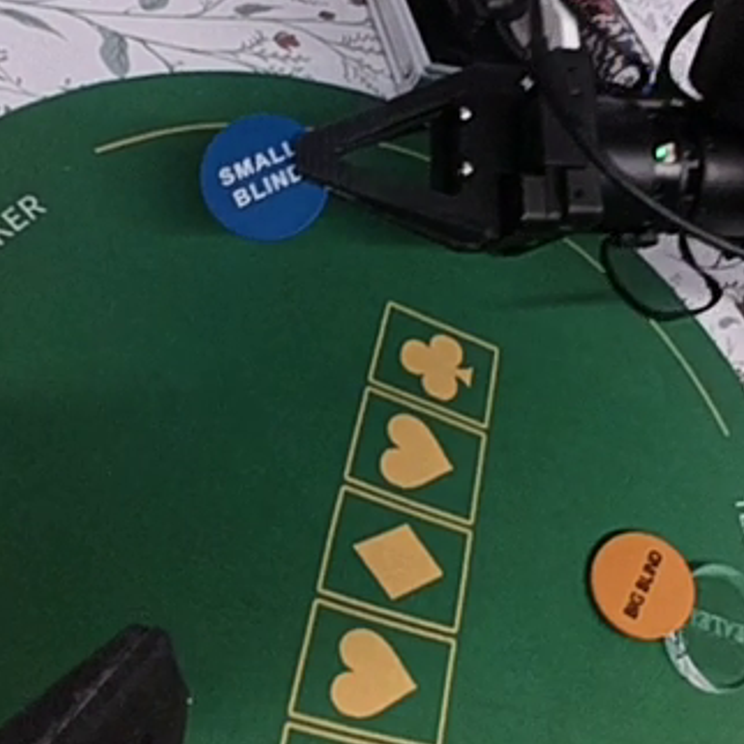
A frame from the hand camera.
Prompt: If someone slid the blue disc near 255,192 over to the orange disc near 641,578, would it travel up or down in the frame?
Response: Down

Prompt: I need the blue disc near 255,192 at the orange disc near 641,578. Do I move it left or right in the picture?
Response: Right

